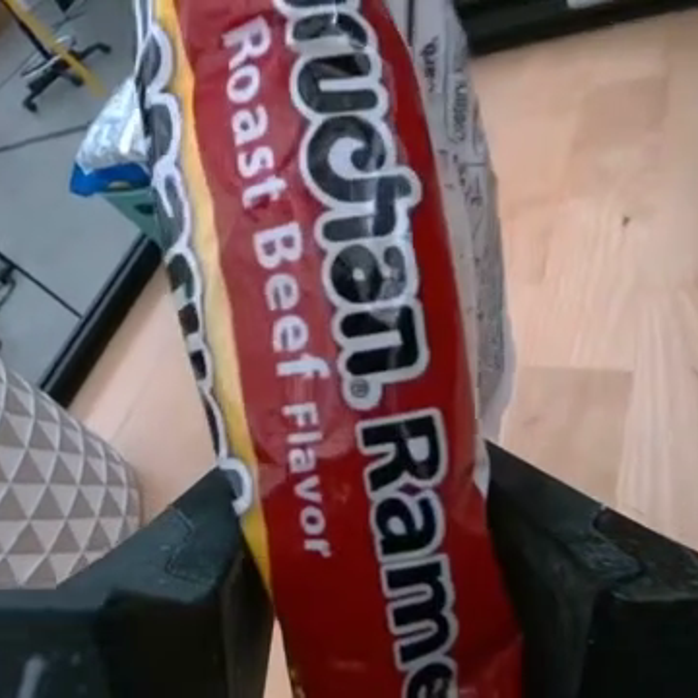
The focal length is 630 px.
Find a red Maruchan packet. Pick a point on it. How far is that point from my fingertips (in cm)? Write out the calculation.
Where the fingertips would meet: pixel (367, 465), depth ≈ 11.0 cm
Red Maruchan packet: pixel (297, 173), depth ≈ 6.2 cm
Ahead = object depth − fingertip depth = 6.2 − 11.0 = -4.8 cm
Right of the fingertips ≈ -1.1 cm
Down from the fingertips ≈ -3.7 cm
Total distance = √(ahead² + right² + down²) = √((-4.8)² + (-1.1)² + (-3.7)²) = 6.2 cm
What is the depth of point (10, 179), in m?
3.492
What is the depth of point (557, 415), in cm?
26.7
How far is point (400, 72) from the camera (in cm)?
6.3
